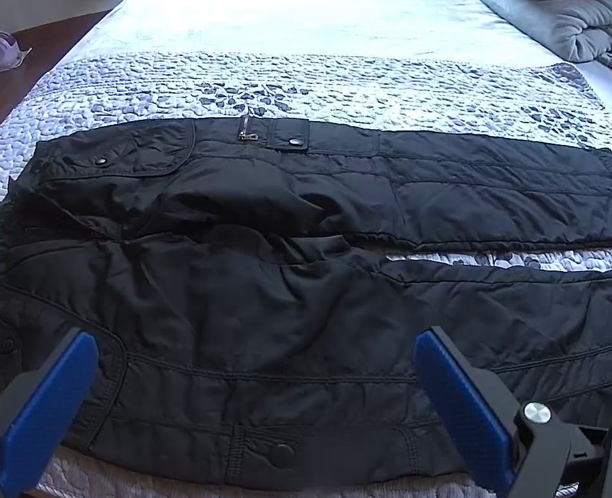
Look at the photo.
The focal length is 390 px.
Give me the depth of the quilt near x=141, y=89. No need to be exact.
The picture puts the quilt near x=141, y=89 at a depth of 54 centimetres.

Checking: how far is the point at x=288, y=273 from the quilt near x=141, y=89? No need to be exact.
The real-world distance between the point at x=288, y=273 and the quilt near x=141, y=89 is approximately 42 centimetres.

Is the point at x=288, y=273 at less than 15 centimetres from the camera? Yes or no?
No

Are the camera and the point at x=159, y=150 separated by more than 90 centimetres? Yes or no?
No

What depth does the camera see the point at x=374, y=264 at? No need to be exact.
The distance from the camera to the point at x=374, y=264 is 35 centimetres.

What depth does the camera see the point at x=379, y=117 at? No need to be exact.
Along the camera's viewing axis, the point at x=379, y=117 is 51 centimetres out.

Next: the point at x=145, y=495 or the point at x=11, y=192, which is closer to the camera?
Of the two, the point at x=145, y=495 and the point at x=11, y=192, the one nearest the camera is the point at x=145, y=495.

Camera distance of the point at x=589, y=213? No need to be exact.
The point at x=589, y=213 sits 41 centimetres from the camera.

